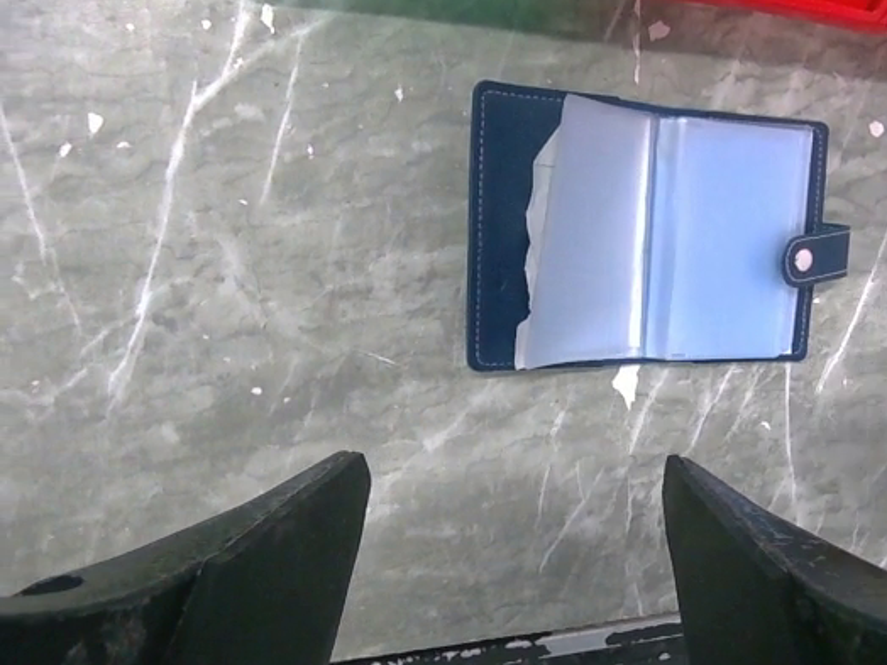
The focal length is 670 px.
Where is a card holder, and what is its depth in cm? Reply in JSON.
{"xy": [649, 274], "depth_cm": 27.8}
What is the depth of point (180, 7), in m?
0.22
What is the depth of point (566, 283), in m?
0.27
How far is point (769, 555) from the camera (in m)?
0.09
